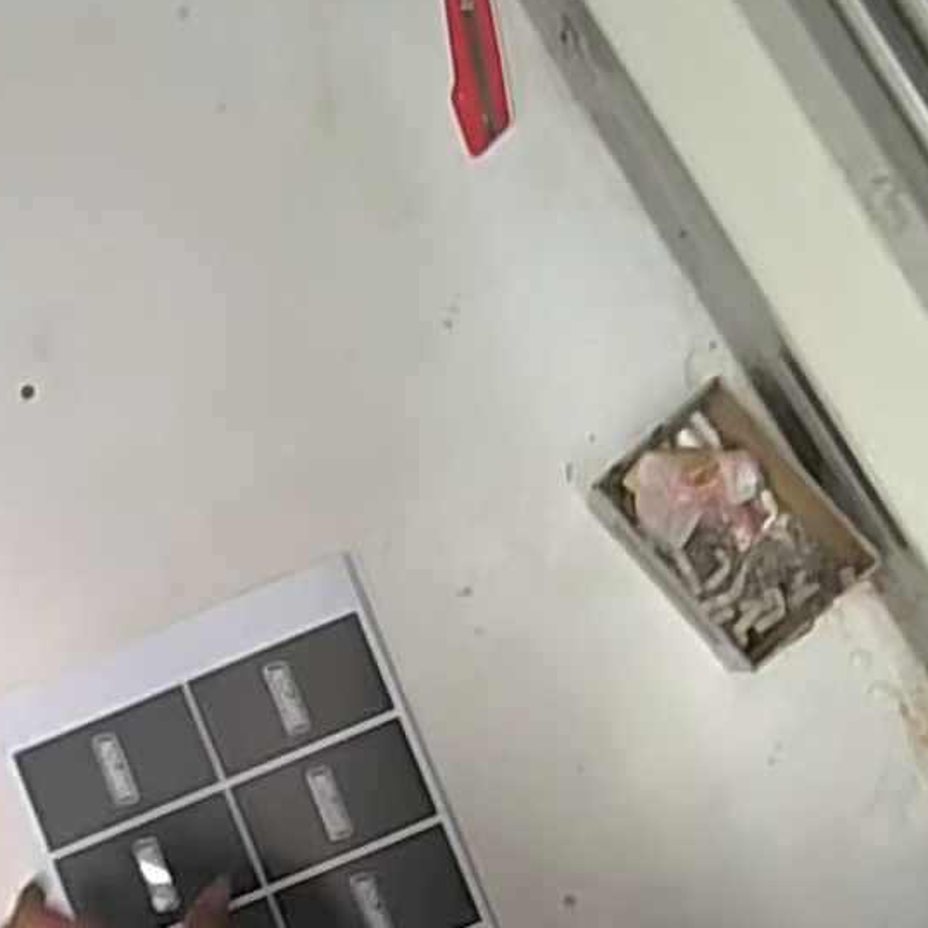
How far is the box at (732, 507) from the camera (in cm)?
71.2
